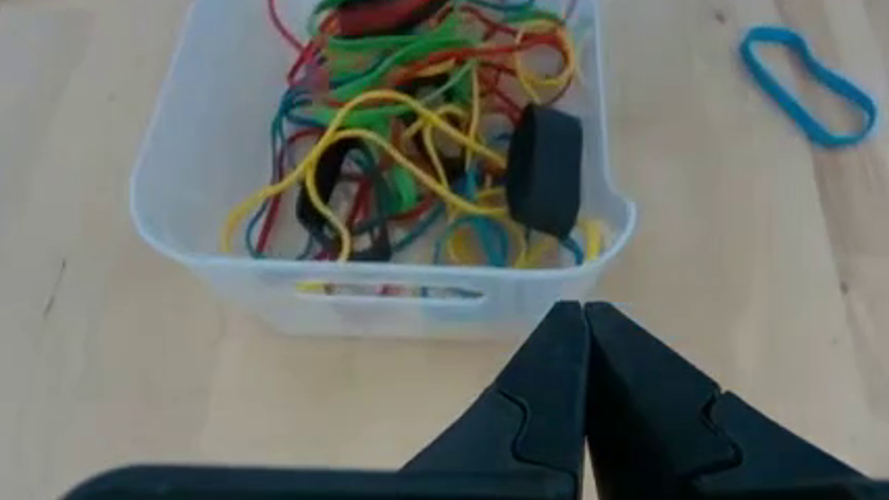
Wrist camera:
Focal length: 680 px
Edge to edge, the small black block at 542,171 spans 1.1 inches.
The small black block at 542,171 is at a depth of 9.5 inches.
